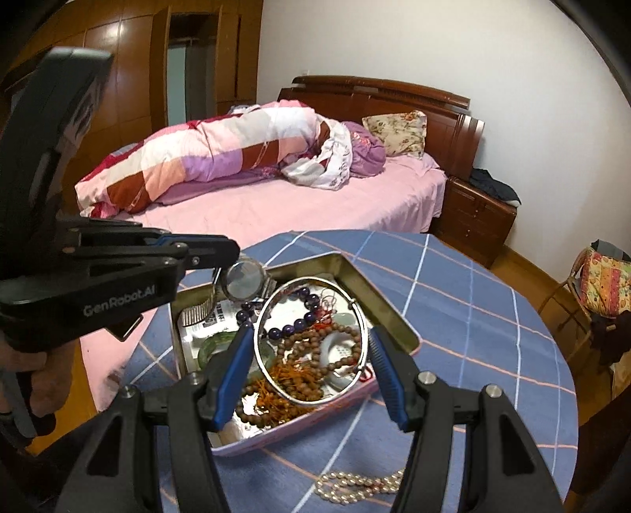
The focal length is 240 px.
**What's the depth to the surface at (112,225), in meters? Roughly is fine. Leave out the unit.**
0.11

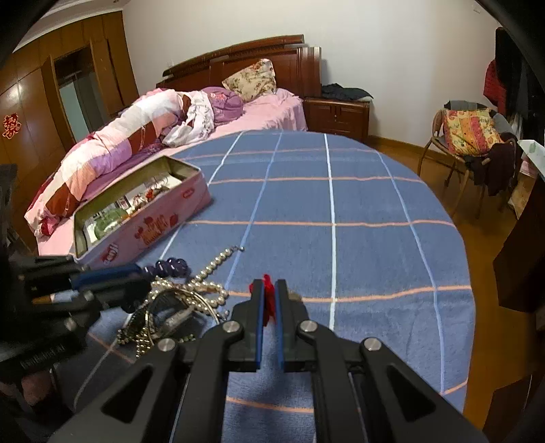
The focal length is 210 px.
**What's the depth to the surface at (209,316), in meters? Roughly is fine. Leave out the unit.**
0.16

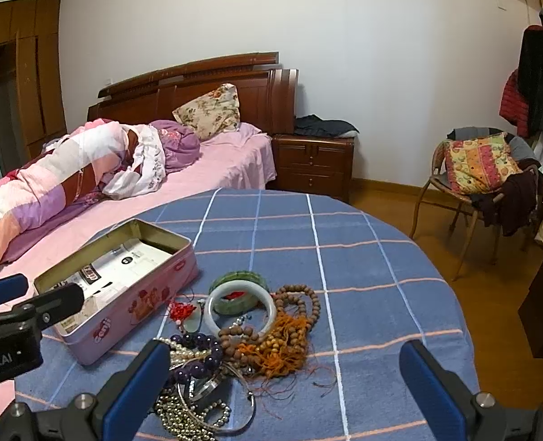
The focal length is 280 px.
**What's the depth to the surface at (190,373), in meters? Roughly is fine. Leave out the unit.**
0.19

